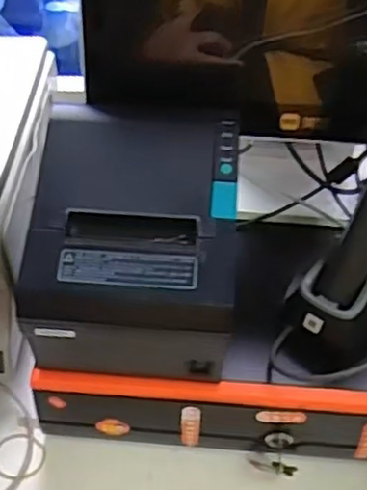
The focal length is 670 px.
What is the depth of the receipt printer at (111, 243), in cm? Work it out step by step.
Endpoints: (117, 113), (117, 374)
Real size ≈ 20.0 cm
Size in the image = 374 - 113 = 261 px
Distance = focal length * real size / size in the image = 670 * 20.0 / 261 = 51.3 cm
